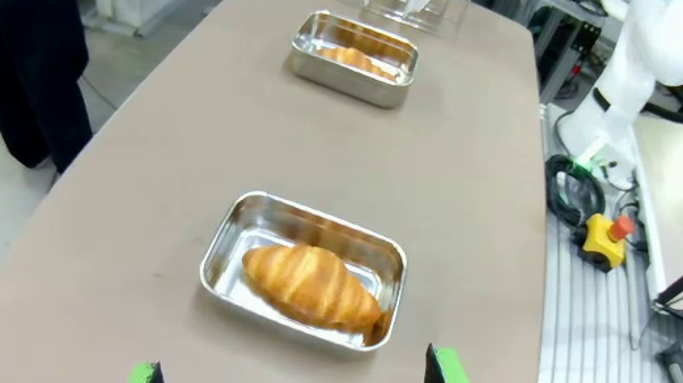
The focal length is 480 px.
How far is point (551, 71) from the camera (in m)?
1.96
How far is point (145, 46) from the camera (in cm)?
205.0
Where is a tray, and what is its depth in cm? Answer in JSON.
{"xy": [261, 220], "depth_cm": 50.4}
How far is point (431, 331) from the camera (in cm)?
48.5
